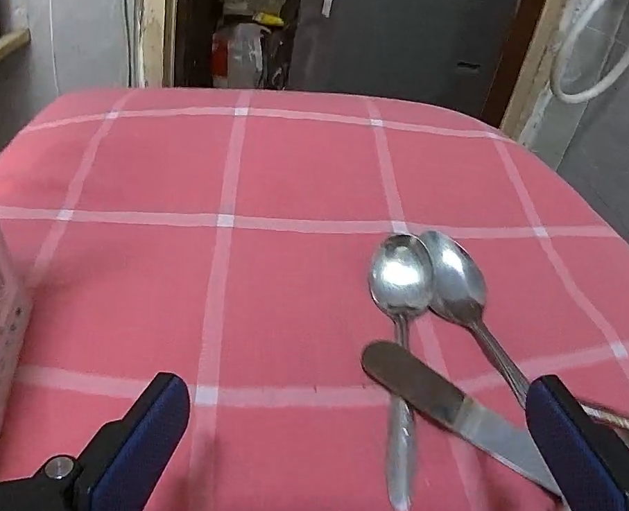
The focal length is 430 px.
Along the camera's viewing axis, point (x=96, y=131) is 28 centimetres out.
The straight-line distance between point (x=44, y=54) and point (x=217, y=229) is 62 centimetres.
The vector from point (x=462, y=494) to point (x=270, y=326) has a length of 11 centimetres.
